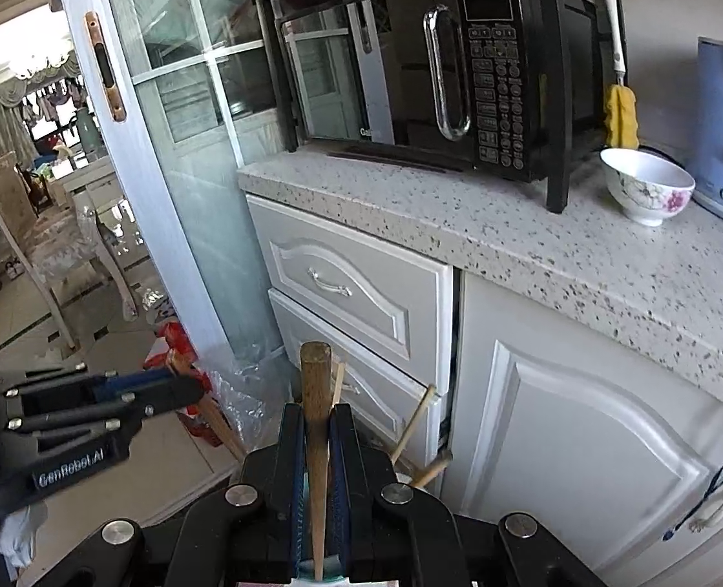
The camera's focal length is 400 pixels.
Question: I'm trying to tell which is farther from the camera, the surface at [396, 90] or the surface at [170, 403].
A: the surface at [396, 90]
B: the surface at [170, 403]
Answer: A

Question: I'd like the distance from the camera to the surface at [619, 155].
A: 15.7 inches
B: 23.3 inches
Answer: A

Question: How much further away from here is the surface at [362, 146] than the surface at [451, 11]?
A: 5.0 inches
B: 9.8 inches
Answer: B

Question: How far back from the surface at [590, 529] is the surface at [213, 372] along the optical axis?
A: 10.9 inches
B: 23.9 inches
C: 115.1 inches
D: 52.5 inches
Answer: A

Question: Estimate the distance that separates the surface at [170, 403] and the surface at [590, 529].
A: 10.4 inches
B: 7.1 inches
C: 15.4 inches
D: 22.7 inches
Answer: D

